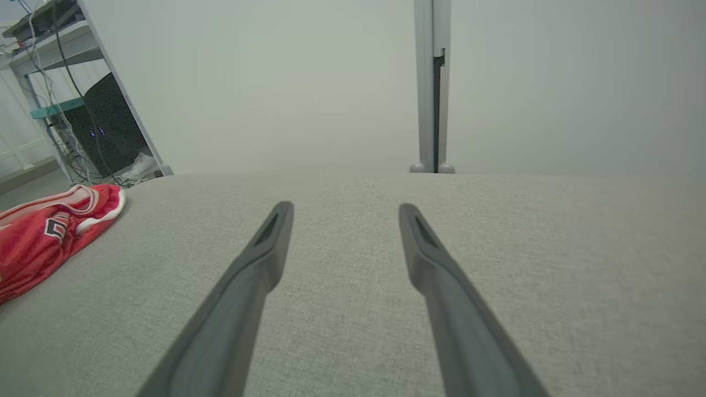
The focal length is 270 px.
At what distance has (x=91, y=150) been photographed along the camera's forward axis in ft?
5.05

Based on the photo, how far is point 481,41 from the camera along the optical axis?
0.52m

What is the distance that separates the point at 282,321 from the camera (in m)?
0.21

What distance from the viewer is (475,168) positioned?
25.79 inches

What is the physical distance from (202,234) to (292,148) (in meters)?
0.51

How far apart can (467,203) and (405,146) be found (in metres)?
0.39

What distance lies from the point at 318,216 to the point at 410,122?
1.375ft

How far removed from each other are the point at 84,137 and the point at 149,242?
5.820 ft

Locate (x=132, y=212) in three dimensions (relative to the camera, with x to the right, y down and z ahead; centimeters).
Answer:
(-36.6, 2.8, 44.3)

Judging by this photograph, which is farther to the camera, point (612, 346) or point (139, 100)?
point (139, 100)

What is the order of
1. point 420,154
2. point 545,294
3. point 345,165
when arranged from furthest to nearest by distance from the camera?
point 345,165
point 420,154
point 545,294

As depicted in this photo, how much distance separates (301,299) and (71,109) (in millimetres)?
2027

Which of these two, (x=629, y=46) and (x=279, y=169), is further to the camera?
(x=279, y=169)

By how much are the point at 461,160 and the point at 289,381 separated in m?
0.61

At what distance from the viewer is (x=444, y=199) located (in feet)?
1.09

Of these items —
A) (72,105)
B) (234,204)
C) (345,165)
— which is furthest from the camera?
(72,105)

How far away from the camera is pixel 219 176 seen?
0.55m

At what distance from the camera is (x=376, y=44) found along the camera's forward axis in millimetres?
590

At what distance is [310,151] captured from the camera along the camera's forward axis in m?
0.79

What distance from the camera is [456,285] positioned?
7.2 cm

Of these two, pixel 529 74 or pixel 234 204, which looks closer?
pixel 234 204

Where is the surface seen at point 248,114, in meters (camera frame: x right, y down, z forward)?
(-0.306, -0.242, 0.803)

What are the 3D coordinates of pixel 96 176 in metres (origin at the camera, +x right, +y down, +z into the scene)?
(-1.575, -0.119, 1.617)
